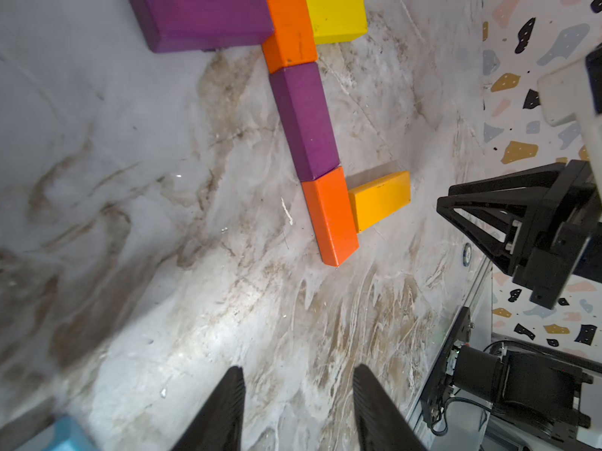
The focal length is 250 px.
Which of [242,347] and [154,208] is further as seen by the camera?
[242,347]

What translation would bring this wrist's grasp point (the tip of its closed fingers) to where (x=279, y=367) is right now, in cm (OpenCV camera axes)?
(-1.4, 3.5, 7.2)

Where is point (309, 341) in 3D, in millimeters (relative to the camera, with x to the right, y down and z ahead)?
(6, 80, 184)

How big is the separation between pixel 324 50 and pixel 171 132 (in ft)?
0.40

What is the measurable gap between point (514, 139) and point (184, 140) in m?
0.61

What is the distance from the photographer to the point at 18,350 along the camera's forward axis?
84 mm

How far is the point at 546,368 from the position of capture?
0.32 meters

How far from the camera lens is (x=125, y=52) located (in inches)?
3.99

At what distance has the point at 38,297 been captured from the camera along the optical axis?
0.09 m

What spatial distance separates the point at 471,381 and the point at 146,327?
0.45 m

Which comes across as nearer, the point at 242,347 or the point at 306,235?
the point at 242,347

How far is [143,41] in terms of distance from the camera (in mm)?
105

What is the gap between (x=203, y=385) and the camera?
13.0cm

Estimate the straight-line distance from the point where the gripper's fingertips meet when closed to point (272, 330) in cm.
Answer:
6.9

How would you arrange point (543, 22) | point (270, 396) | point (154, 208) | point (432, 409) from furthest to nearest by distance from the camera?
1. point (543, 22)
2. point (432, 409)
3. point (270, 396)
4. point (154, 208)

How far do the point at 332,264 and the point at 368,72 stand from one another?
15.2cm

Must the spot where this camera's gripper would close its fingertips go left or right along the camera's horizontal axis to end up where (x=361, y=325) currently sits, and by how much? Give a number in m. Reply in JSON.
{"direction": "right", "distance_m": 0.056}

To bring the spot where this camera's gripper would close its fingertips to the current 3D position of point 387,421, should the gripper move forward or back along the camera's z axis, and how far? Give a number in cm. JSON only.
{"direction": "back", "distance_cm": 2.9}

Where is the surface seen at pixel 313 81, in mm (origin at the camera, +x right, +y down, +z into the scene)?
(7, -79, 152)

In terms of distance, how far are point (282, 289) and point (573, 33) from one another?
0.58m

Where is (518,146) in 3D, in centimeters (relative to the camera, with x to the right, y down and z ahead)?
(41.6, -14.1, 49.3)

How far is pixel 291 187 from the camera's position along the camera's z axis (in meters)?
0.16

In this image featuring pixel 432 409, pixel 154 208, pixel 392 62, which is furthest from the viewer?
pixel 432 409

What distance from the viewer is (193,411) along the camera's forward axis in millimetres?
127

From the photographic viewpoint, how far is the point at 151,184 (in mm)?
109

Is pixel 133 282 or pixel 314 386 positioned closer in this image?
pixel 133 282

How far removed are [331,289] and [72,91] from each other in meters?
0.18
